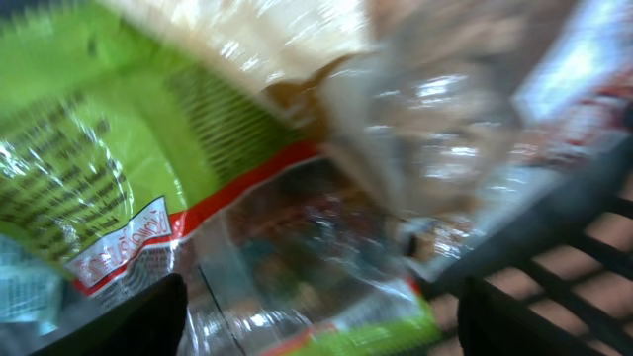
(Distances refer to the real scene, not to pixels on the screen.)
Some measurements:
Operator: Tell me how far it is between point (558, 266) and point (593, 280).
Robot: approximately 14 millimeters
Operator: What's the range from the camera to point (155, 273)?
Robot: approximately 146 millimeters
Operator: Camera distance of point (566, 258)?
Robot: approximately 157 millimeters
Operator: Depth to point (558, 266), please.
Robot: approximately 156 millimeters
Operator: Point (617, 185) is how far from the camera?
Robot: approximately 159 millimeters
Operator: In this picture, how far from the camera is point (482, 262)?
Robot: approximately 167 millimeters
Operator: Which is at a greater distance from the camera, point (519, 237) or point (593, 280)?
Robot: point (519, 237)
